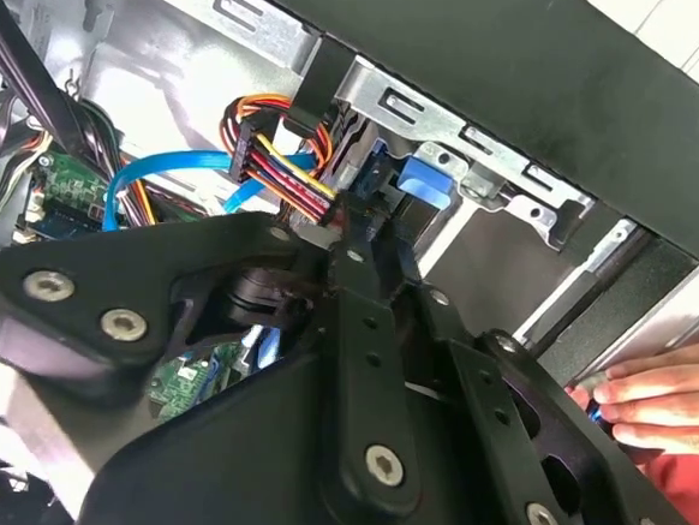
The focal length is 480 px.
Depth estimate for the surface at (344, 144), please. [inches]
7.7 in
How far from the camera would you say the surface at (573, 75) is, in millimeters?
119 mm
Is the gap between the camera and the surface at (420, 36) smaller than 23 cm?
yes
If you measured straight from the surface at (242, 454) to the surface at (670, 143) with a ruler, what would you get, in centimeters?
13.3 cm
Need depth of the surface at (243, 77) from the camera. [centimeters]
28.1 cm
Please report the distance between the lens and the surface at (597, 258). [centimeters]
15.3 cm
